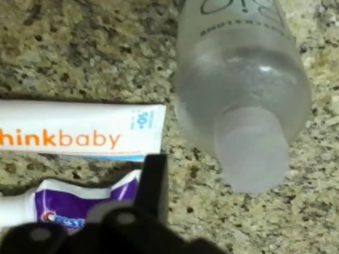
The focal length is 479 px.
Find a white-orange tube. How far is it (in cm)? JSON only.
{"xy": [42, 132], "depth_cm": 32.9}
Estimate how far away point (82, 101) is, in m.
0.344
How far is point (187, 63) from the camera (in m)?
0.199
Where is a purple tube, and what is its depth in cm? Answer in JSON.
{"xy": [64, 204], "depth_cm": 37.8}
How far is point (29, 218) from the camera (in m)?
0.373
